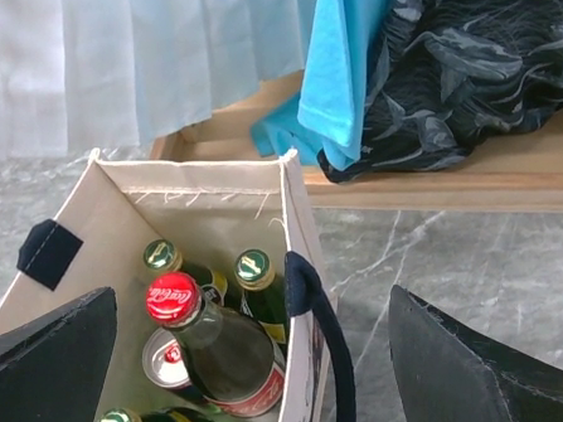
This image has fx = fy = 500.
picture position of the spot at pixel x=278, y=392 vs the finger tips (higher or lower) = lower
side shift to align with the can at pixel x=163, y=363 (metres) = 0.077 to the left
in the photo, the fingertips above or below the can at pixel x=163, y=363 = above
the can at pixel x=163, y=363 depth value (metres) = 0.388
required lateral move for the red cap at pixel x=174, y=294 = left
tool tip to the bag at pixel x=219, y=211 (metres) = 0.208
